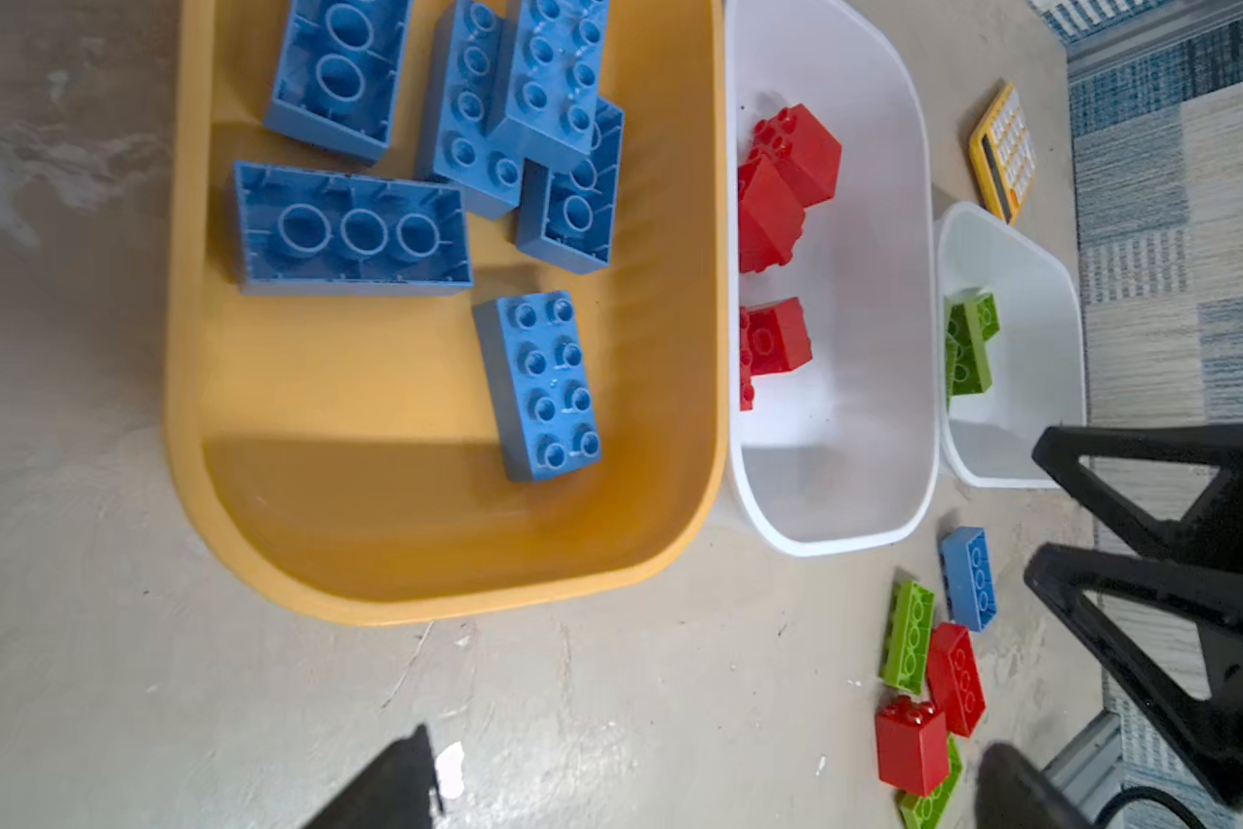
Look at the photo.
The true width of the small red lego at <914, 740> is 43 mm.
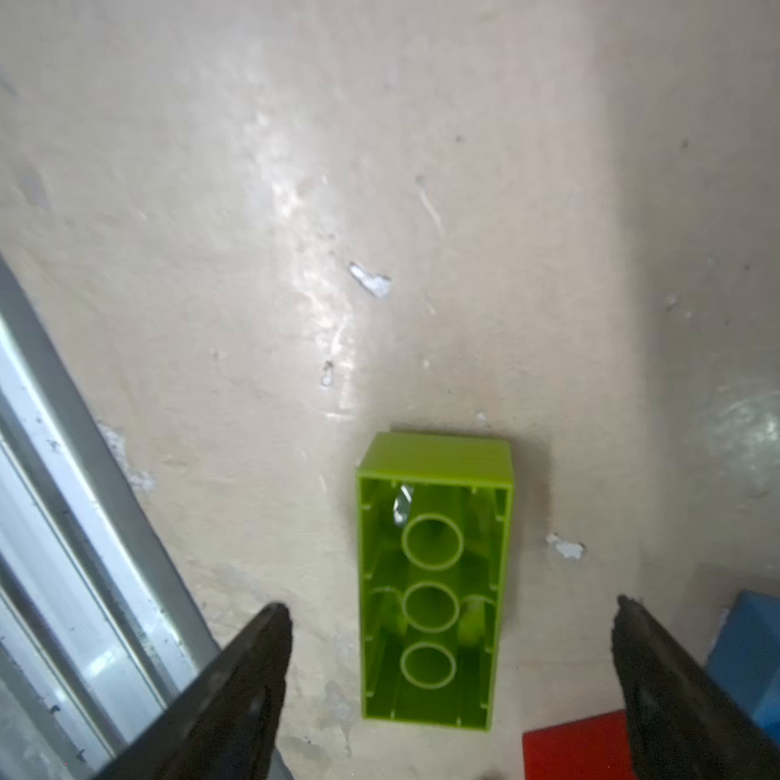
The true width of the lime green lego is 31 mm.
